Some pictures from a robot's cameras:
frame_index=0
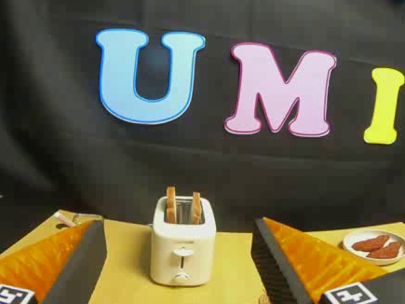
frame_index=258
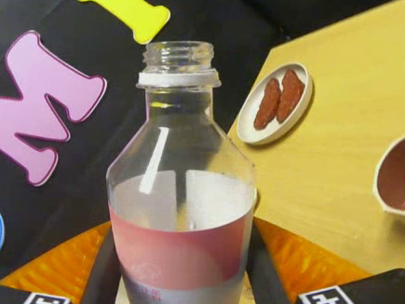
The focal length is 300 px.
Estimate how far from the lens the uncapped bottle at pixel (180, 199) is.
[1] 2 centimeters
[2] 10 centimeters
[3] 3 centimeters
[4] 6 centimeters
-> 2
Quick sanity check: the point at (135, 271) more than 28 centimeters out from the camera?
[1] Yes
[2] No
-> 2
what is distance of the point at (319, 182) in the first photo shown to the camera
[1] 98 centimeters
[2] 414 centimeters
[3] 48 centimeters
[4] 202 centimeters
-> 1
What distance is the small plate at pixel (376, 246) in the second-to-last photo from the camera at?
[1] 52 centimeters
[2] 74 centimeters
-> 2
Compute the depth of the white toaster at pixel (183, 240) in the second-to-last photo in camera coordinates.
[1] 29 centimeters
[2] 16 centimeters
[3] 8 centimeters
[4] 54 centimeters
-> 4
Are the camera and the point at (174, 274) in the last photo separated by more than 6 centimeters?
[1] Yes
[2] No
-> 1
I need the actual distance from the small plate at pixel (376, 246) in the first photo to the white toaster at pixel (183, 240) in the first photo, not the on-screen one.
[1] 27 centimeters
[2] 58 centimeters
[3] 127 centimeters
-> 2
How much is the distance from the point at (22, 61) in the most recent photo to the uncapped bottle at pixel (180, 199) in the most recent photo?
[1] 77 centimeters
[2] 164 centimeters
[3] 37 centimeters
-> 1
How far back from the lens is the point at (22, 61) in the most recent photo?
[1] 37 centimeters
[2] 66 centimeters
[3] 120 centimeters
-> 2
